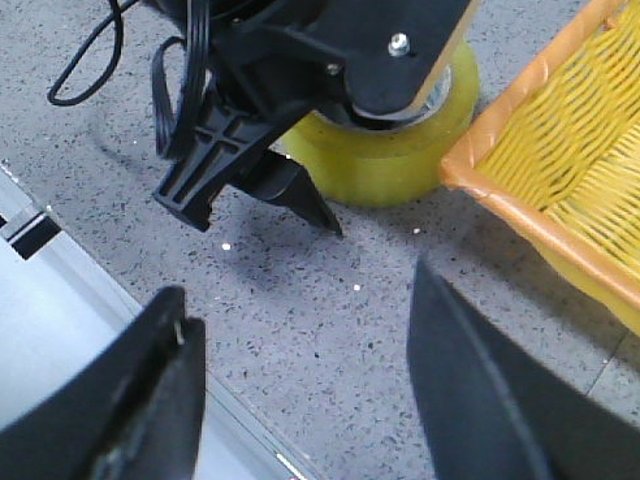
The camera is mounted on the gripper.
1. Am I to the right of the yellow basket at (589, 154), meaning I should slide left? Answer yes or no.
no
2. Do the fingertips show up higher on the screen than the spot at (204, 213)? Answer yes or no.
no
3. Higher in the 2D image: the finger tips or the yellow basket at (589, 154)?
the yellow basket at (589, 154)
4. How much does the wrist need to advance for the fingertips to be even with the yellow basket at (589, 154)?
21.3 centimeters
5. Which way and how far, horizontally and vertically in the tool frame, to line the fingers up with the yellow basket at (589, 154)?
right: 15.0 centimeters and down: 4.6 centimeters
